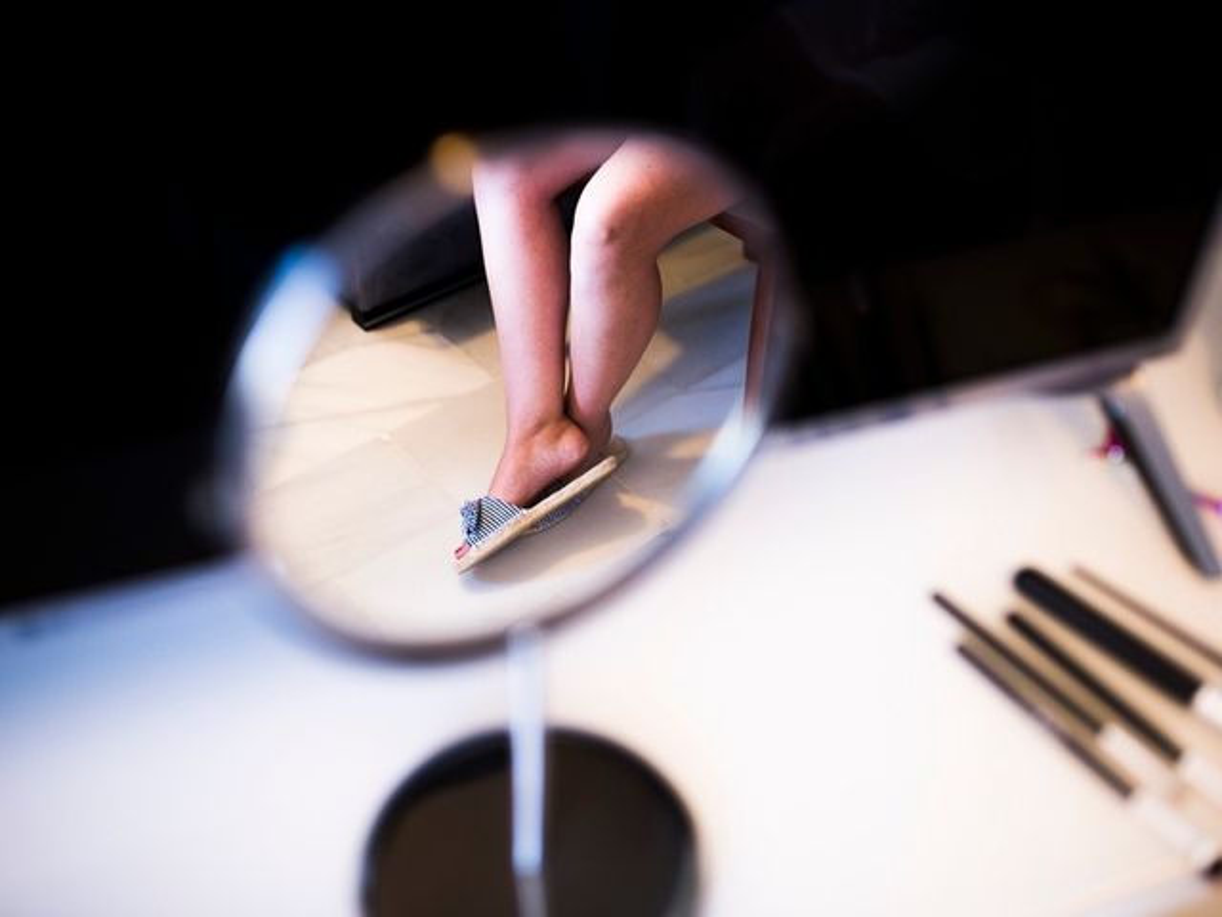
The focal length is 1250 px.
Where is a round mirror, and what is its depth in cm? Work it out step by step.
Position in the image: (506, 384)
Opposite edges: (270, 568), (755, 190)
Span in pixels = sqrt((755 - 270)^2 + (568 - 190)^2) = 615 px
Physical span: about 17.0 cm
Depth = focal length * physical span / span in pixels = 1250 * 17.0 / 615 = 34.6 cm
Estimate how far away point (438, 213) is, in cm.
31.3
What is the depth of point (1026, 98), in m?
0.366
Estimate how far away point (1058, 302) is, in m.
0.425
